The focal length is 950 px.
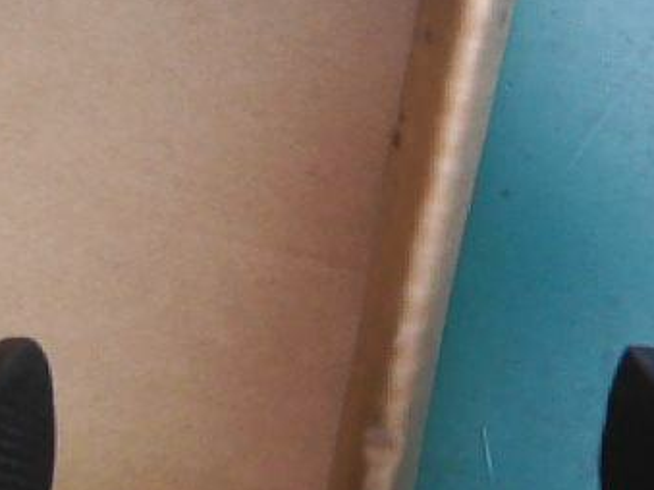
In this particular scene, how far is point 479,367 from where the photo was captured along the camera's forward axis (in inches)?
8.30

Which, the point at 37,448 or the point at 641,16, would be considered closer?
the point at 37,448

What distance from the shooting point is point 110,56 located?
215 millimetres

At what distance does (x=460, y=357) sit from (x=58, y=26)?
118 mm

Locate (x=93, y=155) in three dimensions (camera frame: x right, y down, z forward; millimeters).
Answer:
(-54, -21, 219)

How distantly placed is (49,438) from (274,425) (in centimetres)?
10.2

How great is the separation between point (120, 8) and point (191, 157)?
0.123ft

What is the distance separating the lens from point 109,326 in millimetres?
224

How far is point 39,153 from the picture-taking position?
221mm

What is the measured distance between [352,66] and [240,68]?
0.025 m

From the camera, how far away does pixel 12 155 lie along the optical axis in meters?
0.223

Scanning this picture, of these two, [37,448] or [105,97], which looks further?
[105,97]

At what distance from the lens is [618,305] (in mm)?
203

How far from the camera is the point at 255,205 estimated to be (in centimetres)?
21.4

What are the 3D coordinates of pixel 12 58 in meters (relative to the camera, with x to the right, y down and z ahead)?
(-0.073, -0.043, 0.219)

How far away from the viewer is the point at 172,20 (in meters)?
0.211

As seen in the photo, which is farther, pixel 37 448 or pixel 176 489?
pixel 176 489

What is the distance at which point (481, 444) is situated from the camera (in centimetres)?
21.3

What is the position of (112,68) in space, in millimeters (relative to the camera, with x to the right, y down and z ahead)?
(-49, -40, 215)

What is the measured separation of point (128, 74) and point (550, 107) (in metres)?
0.094

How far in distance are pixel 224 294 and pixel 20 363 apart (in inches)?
4.29
